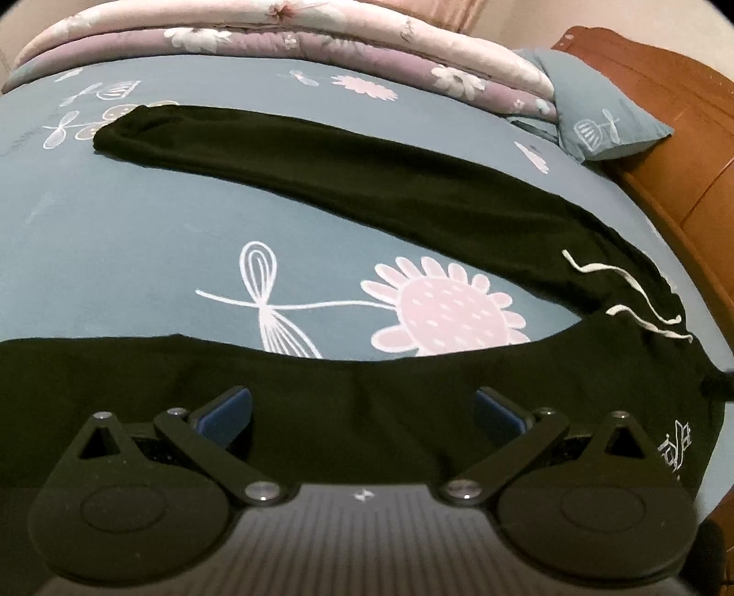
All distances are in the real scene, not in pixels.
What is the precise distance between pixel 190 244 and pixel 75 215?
13.2 cm

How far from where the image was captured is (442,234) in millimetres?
322

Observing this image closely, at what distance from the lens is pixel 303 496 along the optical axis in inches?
2.34

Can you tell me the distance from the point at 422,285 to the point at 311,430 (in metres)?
0.154

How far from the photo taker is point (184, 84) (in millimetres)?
457

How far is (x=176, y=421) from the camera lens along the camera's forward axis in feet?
0.289

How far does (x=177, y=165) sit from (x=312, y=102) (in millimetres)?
300

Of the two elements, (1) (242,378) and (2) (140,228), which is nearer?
(1) (242,378)

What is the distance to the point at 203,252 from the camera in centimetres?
23.3

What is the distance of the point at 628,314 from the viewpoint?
303 millimetres

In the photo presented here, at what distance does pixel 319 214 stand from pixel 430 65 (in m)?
0.757

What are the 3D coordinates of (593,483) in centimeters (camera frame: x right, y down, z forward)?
(4.9, 3.7, 5.3)

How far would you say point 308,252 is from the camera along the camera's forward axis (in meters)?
0.262

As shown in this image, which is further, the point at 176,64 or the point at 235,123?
the point at 176,64

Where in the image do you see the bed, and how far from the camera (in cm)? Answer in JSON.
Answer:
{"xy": [114, 239], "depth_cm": 21.6}

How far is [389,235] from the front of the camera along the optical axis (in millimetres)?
306

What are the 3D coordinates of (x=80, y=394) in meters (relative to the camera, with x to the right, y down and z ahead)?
(-0.154, 0.046, 0.136)

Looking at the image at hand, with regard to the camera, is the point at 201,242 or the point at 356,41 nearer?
the point at 201,242
